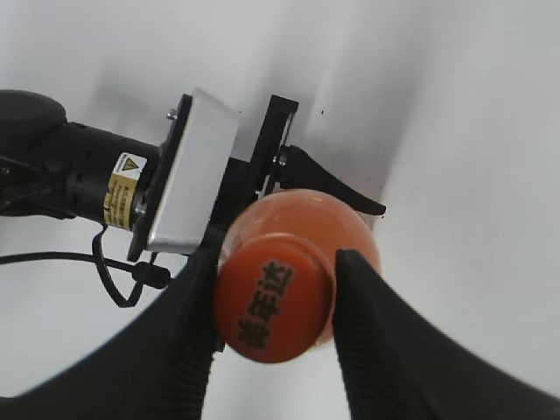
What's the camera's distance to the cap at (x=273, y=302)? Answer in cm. Around 10.5 cm.
